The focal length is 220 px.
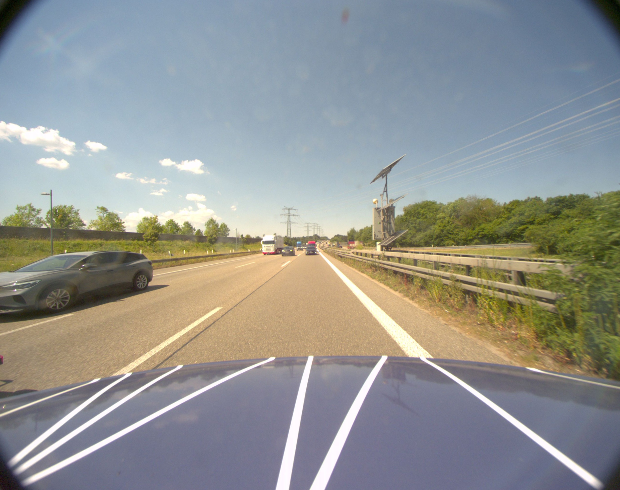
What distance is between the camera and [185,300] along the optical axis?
716 cm

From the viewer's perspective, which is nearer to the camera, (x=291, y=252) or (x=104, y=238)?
(x=291, y=252)

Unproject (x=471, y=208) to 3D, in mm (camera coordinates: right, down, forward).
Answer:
(43876, -10679, 59568)

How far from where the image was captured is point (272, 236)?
42.3m

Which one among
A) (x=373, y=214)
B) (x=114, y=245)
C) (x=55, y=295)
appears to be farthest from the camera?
(x=114, y=245)

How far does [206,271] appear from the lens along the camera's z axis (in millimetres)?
16192

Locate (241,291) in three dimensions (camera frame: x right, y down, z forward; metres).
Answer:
(-2.68, 1.69, 8.40)

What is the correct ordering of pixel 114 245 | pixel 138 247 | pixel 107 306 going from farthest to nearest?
1. pixel 138 247
2. pixel 114 245
3. pixel 107 306

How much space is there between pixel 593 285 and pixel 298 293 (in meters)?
6.46

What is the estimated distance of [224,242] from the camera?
7519 centimetres

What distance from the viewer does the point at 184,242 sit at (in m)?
55.8

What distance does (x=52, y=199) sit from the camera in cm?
1920

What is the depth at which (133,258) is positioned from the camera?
335 inches

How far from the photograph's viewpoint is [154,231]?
4251cm

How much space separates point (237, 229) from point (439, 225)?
2475 inches

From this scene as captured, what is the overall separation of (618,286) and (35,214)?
77.5 m

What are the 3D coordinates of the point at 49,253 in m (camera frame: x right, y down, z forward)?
(-34.41, 0.83, 28.64)

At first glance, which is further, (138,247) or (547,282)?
(138,247)

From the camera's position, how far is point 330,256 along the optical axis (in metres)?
29.7

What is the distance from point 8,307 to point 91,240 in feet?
143

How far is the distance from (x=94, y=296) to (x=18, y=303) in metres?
1.55

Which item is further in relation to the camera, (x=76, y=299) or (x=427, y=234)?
(x=427, y=234)

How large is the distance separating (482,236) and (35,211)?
334 ft
